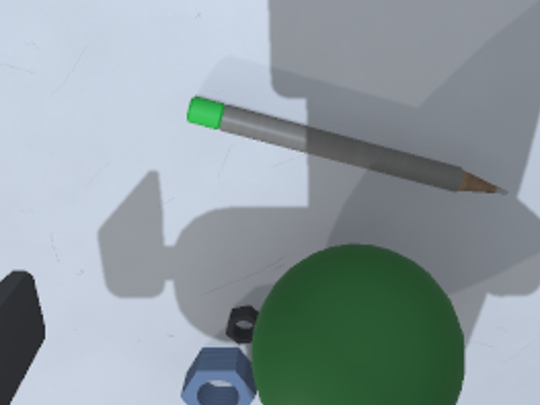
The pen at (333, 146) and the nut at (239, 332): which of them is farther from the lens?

The nut.

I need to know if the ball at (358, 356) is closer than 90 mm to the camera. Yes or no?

No.

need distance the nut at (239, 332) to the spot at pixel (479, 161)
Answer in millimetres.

113 mm.

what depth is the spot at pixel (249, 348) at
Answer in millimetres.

254 mm.

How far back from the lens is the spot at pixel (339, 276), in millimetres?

186 mm.

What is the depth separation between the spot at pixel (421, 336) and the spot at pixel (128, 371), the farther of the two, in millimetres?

86 mm.

